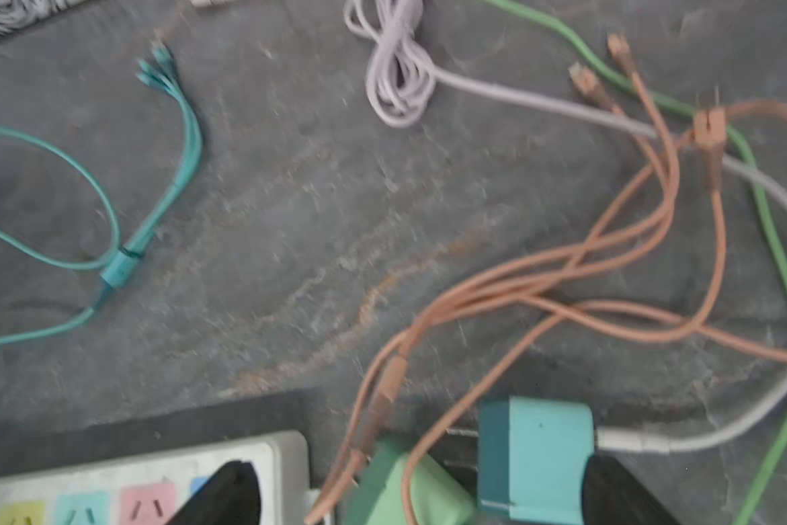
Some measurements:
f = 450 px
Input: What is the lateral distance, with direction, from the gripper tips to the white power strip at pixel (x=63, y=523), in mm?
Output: Left 178 mm
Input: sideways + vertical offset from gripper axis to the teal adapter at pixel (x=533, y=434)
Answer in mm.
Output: Right 47 mm, then down 62 mm
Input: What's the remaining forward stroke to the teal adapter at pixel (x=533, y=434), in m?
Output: Approximately 0.061 m
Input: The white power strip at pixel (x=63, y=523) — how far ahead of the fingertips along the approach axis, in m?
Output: Approximately 0.080 m
